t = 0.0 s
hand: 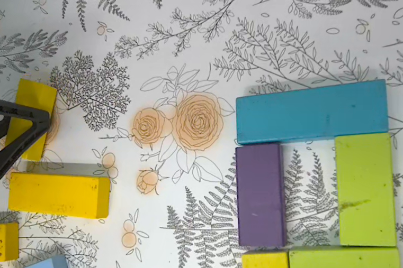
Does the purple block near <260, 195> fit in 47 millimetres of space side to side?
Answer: Yes.
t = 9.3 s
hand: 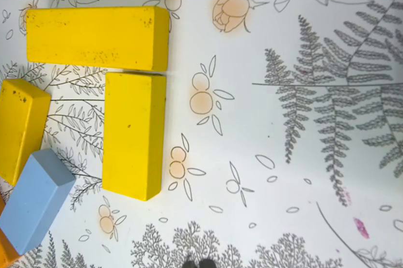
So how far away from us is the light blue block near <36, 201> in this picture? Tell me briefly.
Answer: Approximately 201 millimetres.
